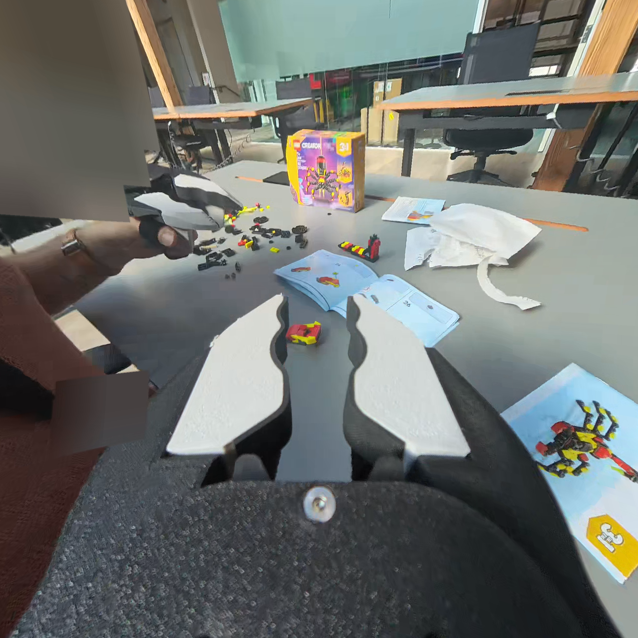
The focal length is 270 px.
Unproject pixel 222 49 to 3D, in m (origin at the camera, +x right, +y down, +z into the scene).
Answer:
(-1.763, -4.930, 4.888)

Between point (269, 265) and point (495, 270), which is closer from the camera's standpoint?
point (495, 270)

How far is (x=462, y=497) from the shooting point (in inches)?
2.13

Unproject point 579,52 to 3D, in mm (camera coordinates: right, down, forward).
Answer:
(2396, -2460, 2466)

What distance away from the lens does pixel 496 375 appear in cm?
26.6

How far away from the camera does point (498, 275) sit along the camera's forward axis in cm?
38.0

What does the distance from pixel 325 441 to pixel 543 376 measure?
0.221 metres

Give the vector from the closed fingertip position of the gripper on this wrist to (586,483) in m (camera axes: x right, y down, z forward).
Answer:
(0.196, 0.130, 0.052)

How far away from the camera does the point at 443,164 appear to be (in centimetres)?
306.8

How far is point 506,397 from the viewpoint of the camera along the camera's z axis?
24.8cm

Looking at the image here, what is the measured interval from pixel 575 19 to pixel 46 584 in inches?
204.40

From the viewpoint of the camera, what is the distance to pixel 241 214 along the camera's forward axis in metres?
0.641

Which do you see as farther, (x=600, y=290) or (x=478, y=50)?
(x=478, y=50)

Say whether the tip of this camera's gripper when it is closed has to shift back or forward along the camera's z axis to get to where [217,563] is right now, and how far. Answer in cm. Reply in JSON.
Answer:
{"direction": "back", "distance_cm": 10.1}

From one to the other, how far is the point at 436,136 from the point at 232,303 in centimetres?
455.2

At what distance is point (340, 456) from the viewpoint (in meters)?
0.226

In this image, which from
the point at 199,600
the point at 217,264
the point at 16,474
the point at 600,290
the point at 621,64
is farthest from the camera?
the point at 621,64

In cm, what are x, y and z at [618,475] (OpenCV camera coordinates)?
(22.1, 11.5, 19.7)

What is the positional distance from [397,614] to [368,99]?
5.281m

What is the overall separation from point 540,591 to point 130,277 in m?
0.583

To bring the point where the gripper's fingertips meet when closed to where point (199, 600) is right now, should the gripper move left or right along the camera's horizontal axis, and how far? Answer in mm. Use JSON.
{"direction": "left", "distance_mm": 17}

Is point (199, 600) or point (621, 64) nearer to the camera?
point (199, 600)

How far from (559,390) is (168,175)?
47.5 centimetres

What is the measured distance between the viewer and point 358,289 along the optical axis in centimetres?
38.1

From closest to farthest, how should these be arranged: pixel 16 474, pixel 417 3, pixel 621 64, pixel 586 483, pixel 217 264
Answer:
1. pixel 16 474
2. pixel 586 483
3. pixel 217 264
4. pixel 621 64
5. pixel 417 3

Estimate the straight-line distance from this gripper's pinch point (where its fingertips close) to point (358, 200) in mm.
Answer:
504

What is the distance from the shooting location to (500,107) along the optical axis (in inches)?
57.19
